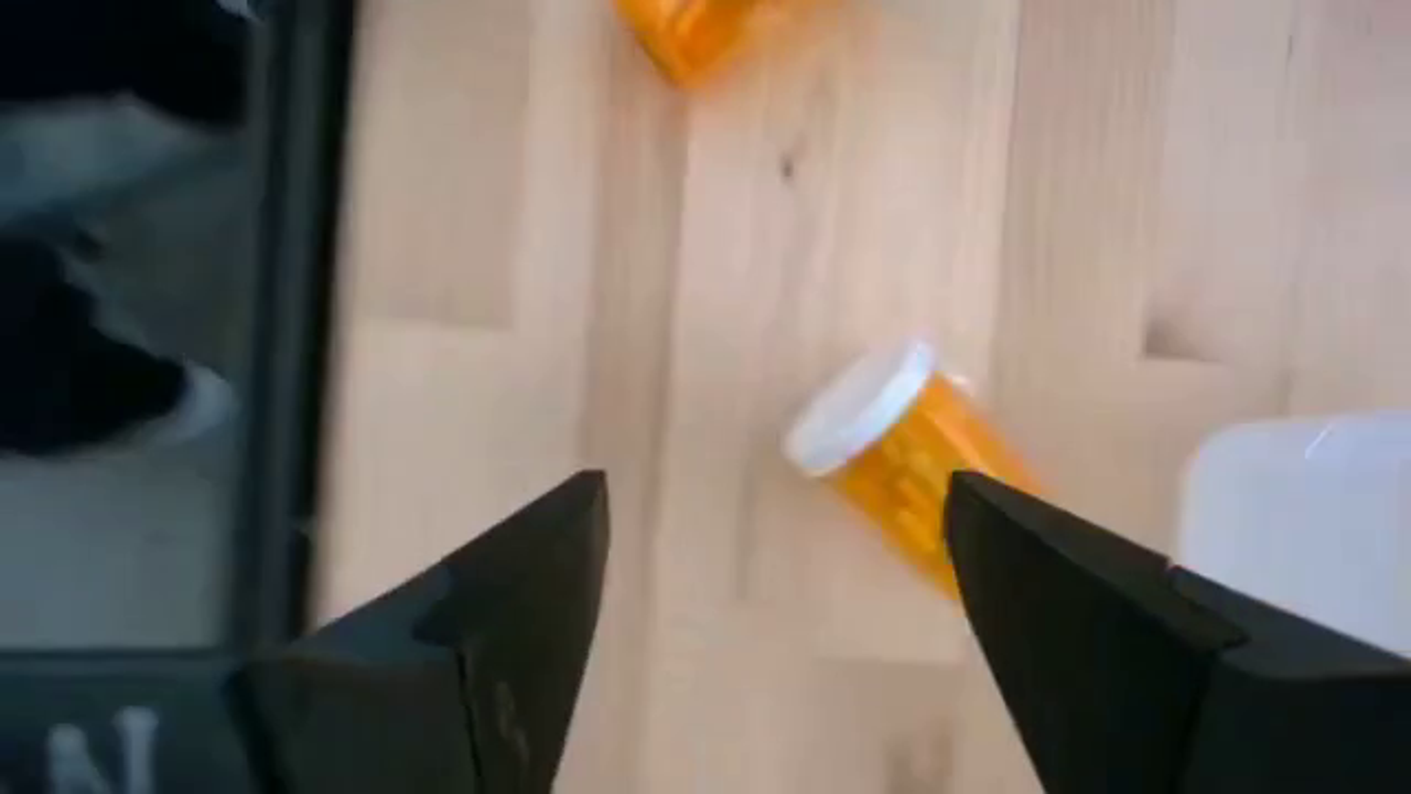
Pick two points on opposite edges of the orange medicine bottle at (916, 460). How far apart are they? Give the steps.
Physical span ≈ 3.8 cm
Edges: (868, 517), (968, 400)
Span in pixels = √((968 − 868)² + (517 − 400)²) = 154 px
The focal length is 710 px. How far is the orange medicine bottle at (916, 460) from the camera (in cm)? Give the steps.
Distance from the camera = focal length × physical span / span in pixels = 710 × 3.8 / 154 = 17.5 cm
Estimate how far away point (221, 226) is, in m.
0.190
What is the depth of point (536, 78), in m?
0.199
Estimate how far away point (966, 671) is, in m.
0.208
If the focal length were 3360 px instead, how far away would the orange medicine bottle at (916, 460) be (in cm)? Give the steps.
Distance from the camera = focal length × physical span / span in pixels = 3360 × 3.8 / 154 = 82.9 cm
